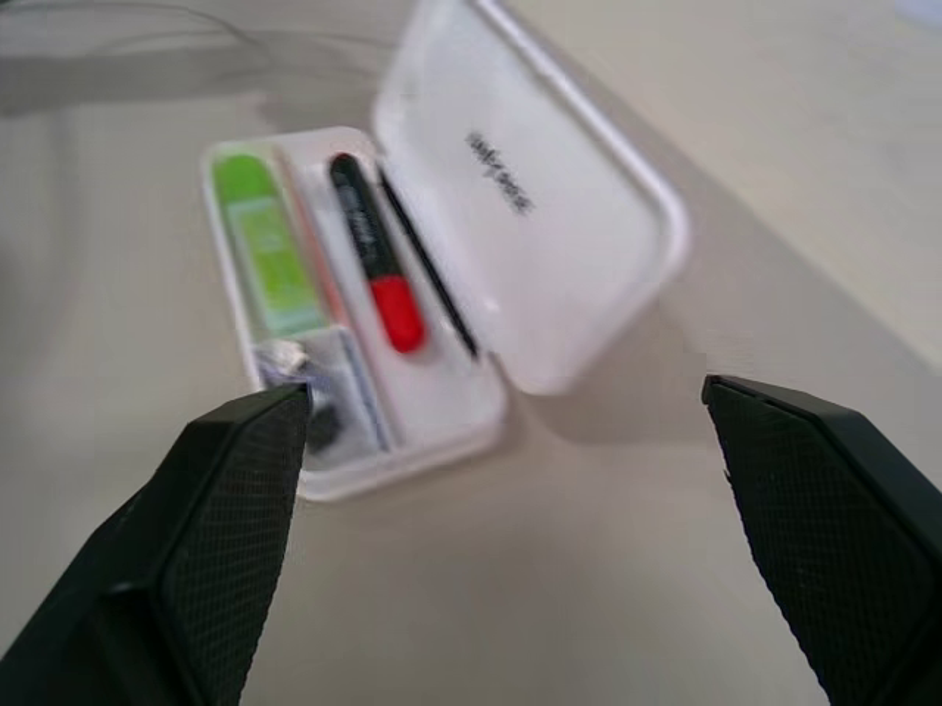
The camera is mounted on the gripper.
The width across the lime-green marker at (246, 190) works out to twenty-five millimetres.
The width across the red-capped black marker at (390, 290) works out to sixteen millimetres.
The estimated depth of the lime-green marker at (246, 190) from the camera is two hundred seventy-two millimetres.
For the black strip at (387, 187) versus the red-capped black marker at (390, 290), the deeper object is the black strip.
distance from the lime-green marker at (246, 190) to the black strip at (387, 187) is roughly sixty-nine millimetres
